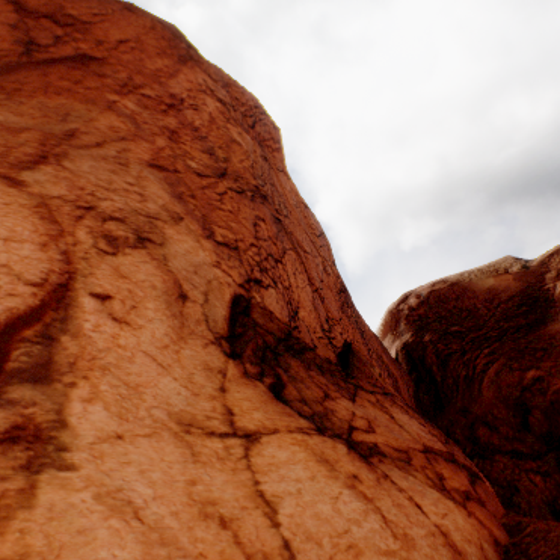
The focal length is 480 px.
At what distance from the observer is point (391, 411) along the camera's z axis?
815 centimetres

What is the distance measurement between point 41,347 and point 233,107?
8867 millimetres

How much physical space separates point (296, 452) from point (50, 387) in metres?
2.67

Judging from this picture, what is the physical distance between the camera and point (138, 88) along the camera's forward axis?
10376 millimetres

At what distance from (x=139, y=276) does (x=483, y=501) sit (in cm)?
588

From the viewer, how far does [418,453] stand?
22.6 ft

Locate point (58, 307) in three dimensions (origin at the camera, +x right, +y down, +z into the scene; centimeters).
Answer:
(-235, 34, 570)

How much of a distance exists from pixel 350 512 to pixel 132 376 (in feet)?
9.37

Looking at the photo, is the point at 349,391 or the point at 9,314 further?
the point at 349,391

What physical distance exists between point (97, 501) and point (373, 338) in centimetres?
1165

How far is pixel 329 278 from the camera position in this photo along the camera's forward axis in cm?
1333

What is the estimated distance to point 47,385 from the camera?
506 cm

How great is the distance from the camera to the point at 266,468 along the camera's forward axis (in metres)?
5.22

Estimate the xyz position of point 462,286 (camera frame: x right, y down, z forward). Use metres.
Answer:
(7.59, 0.28, 19.08)

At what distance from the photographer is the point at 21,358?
514cm

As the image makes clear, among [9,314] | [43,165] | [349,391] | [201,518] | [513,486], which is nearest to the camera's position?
[201,518]

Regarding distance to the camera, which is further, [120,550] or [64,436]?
[64,436]

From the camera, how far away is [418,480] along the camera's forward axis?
6.06 meters

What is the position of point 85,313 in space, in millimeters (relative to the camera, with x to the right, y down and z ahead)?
(-2132, 413, 5837)

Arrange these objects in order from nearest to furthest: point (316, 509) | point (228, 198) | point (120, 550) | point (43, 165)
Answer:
point (120, 550), point (316, 509), point (43, 165), point (228, 198)

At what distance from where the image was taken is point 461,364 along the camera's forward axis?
663 inches

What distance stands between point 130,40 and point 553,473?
52.6ft
